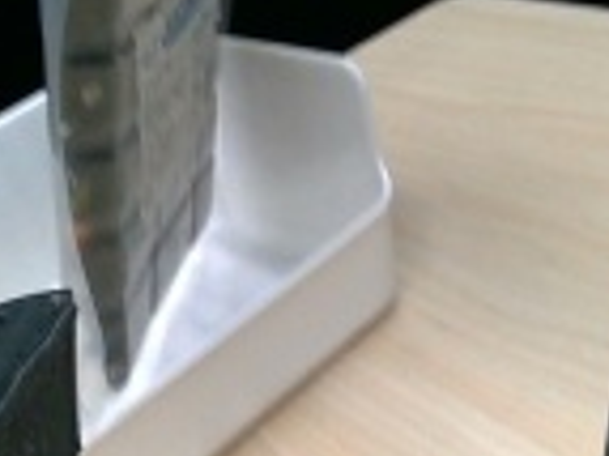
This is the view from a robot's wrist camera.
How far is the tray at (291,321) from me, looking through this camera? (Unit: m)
0.313
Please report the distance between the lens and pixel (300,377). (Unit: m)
0.327
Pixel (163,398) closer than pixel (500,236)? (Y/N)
Y
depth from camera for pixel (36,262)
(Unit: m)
0.377
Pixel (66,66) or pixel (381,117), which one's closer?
pixel (66,66)
